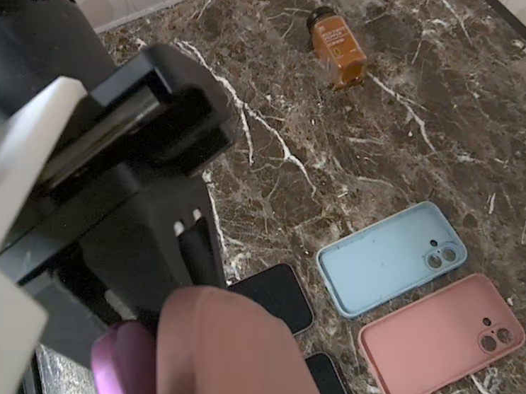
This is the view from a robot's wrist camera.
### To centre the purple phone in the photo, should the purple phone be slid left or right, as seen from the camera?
Right

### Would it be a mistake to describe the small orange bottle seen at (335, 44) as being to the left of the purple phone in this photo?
Yes

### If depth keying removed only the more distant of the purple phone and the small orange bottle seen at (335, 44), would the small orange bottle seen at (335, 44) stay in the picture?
No

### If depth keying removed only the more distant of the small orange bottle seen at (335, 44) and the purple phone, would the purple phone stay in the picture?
Yes

